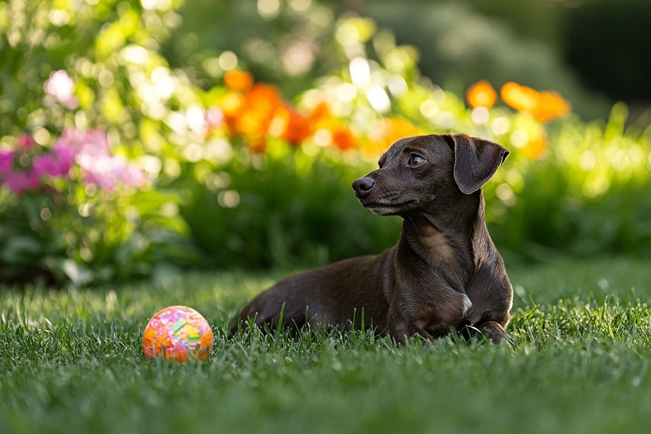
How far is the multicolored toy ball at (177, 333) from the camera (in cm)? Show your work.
Opposite edges: (142, 335), (212, 335)
True span ~ 27.2 cm
Apparent span = 212 - 142 = 70 px
Focal length ~ 730 px
Depth = focal length * true span / apparent span = 730 * 27.2 / 70 = 283.7 cm
